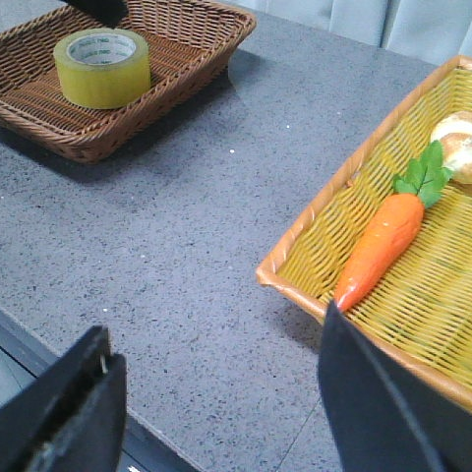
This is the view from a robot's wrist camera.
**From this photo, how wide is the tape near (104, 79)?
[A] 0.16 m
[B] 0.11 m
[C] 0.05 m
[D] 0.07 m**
[B] 0.11 m

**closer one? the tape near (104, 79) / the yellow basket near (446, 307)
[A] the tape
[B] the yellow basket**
[B] the yellow basket

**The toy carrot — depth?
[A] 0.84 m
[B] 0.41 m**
[B] 0.41 m

